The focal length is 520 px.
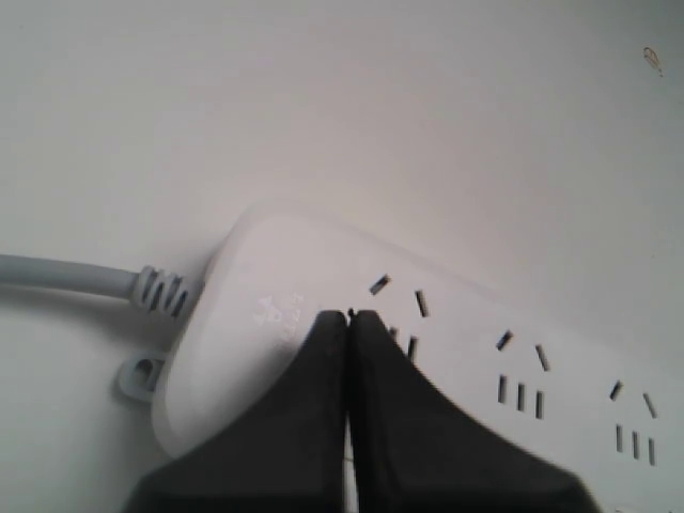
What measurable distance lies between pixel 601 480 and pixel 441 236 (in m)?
0.094

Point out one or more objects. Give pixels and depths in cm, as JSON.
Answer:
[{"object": "power strip", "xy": [247, 290], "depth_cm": 13.3}]

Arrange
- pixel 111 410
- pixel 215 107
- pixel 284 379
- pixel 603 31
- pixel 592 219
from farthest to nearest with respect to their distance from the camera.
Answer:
pixel 603 31 > pixel 592 219 > pixel 215 107 > pixel 111 410 > pixel 284 379

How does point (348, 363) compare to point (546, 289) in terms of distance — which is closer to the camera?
point (348, 363)

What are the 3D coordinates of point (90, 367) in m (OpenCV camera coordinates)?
(-0.064, 0.034, 0.136)

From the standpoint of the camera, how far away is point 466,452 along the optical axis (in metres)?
0.063

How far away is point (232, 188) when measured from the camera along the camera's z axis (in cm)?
17.6

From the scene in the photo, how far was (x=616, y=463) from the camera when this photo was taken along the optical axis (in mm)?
164

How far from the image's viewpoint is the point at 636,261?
0.812 ft

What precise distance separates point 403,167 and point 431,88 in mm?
54

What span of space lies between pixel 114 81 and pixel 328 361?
0.133 m

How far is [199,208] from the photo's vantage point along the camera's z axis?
0.548ft

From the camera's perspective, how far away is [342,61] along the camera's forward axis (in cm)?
22.6

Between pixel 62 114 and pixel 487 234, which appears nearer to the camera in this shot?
pixel 62 114

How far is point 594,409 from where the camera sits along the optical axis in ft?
0.557

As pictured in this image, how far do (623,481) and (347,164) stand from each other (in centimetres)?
13.8

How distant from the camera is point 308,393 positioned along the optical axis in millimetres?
81

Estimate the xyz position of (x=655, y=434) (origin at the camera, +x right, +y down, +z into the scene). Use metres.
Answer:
(0.099, 0.063, 0.166)
